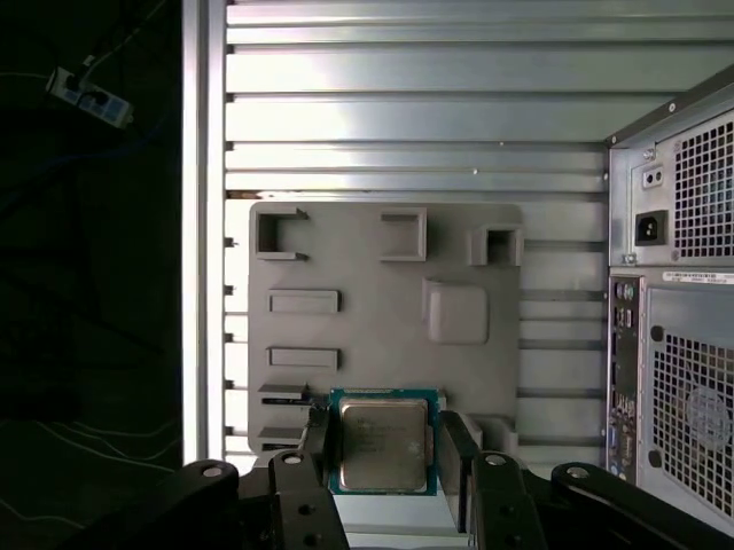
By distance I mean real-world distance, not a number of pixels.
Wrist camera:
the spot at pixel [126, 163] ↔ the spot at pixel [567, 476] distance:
1333 mm
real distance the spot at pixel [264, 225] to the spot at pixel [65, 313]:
1163 mm
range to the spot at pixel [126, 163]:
1194 mm
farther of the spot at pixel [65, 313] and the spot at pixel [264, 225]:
the spot at pixel [65, 313]
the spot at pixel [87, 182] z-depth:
1200 mm
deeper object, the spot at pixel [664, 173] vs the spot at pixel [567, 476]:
the spot at pixel [664, 173]
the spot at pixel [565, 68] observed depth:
355 mm
